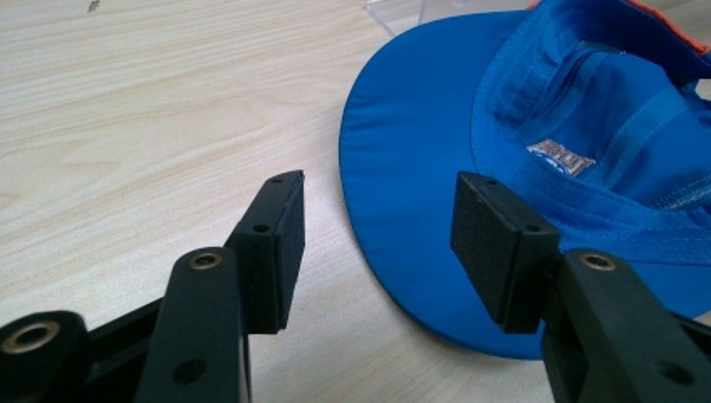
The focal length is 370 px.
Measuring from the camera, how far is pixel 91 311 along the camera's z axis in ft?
0.451

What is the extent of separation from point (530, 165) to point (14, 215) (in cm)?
23.4

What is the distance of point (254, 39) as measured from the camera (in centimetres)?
23.5

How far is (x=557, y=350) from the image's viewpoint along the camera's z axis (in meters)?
0.072

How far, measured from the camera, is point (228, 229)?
0.161m

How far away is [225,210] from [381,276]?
0.076 metres

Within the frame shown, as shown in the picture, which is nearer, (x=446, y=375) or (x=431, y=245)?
(x=446, y=375)

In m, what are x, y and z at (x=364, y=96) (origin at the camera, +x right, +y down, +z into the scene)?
(0.004, -0.048, 0.168)

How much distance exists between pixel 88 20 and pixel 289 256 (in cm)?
25.0

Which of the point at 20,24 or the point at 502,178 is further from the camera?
the point at 20,24

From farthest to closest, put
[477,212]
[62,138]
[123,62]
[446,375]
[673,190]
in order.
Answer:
[123,62] → [62,138] → [673,190] → [446,375] → [477,212]

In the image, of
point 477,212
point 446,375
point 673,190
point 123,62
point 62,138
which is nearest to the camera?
point 477,212

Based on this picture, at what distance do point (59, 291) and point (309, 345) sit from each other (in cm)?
10.0

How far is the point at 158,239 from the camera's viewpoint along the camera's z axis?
6.13 inches

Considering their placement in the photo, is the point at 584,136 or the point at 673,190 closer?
the point at 673,190

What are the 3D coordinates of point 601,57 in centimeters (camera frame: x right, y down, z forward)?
(13.4, -7.8, 19.6)

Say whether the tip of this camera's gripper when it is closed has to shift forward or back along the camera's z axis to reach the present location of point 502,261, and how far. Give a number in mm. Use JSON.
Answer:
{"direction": "back", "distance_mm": 30}

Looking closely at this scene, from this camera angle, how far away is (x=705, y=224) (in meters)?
0.144

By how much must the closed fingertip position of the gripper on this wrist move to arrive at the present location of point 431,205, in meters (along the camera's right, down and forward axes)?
(0.025, 0.000, 0.057)

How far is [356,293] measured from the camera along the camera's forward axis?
0.490 ft

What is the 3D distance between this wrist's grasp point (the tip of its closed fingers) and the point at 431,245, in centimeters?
5.6

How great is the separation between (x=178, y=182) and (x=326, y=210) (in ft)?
0.235

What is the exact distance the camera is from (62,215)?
0.158 metres

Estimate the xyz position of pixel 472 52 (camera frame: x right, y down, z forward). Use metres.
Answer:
(0.058, -0.074, 0.180)

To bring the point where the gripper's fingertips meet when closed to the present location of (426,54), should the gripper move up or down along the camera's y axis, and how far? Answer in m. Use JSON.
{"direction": "up", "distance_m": 0.072}

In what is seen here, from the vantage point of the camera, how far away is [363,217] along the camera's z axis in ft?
0.534

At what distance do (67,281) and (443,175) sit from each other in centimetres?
16.6
